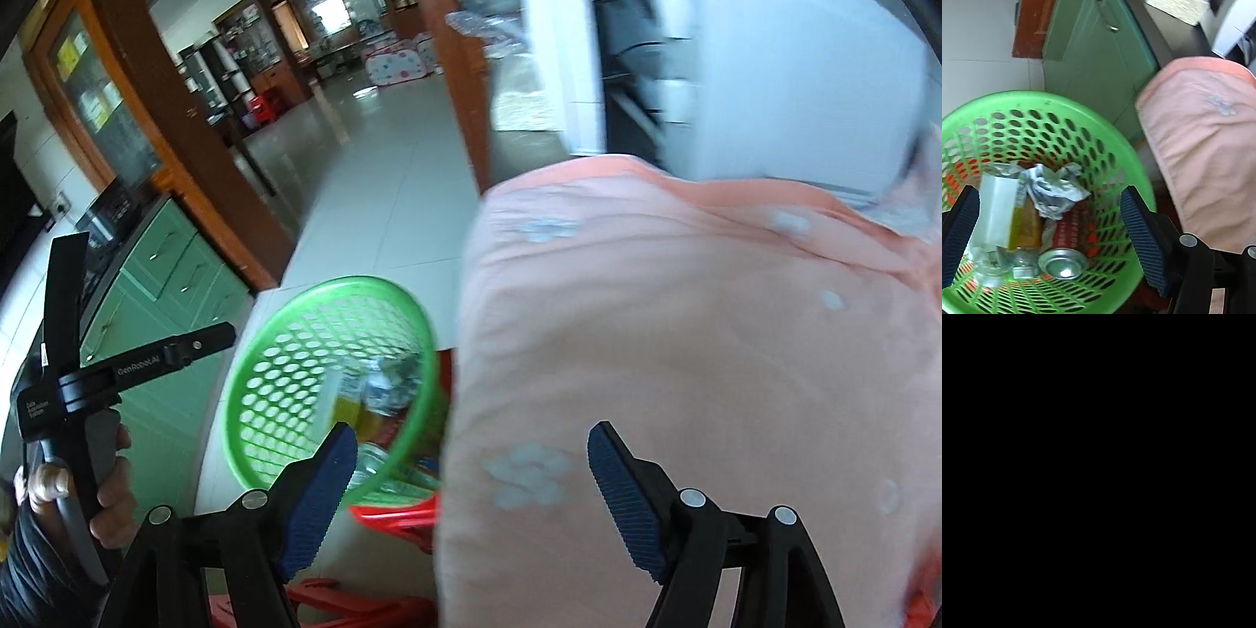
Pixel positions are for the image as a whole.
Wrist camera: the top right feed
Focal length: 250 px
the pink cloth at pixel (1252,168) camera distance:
12 inches.
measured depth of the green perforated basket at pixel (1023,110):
12 inches.
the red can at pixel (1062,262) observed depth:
12 inches.
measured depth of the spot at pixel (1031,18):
41 inches.
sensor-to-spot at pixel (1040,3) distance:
38 inches.
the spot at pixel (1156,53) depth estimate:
15 inches.
